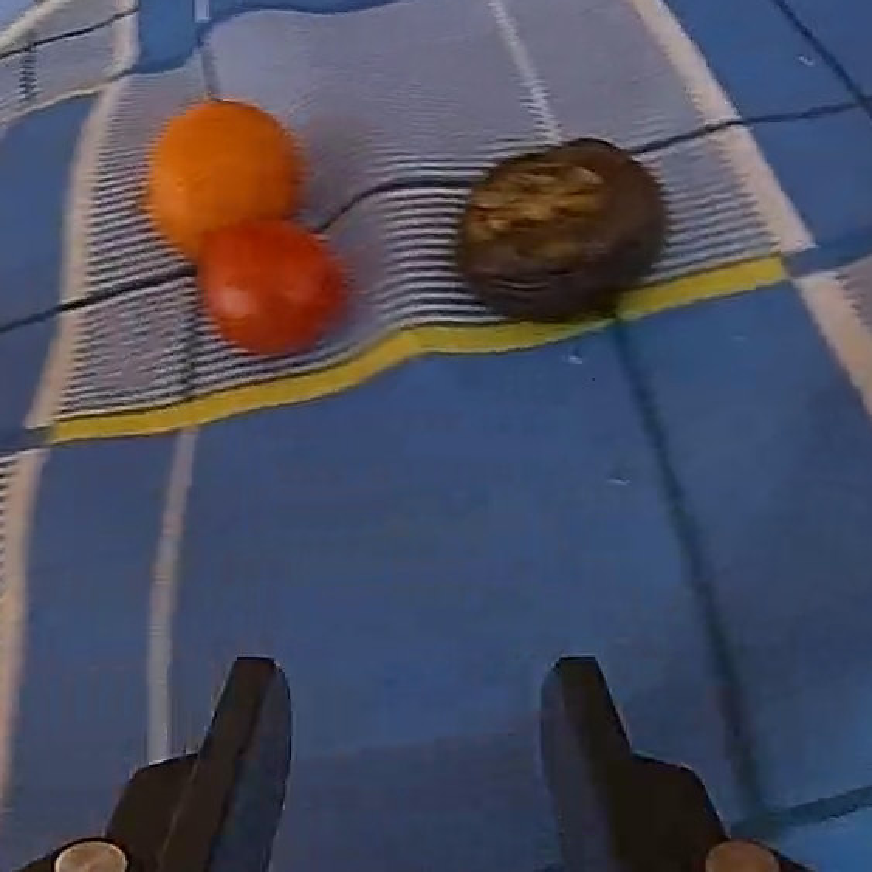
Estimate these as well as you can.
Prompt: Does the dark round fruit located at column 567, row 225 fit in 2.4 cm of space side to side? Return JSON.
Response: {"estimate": false}

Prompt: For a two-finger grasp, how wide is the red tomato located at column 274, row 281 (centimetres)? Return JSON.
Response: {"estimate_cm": 3.0}

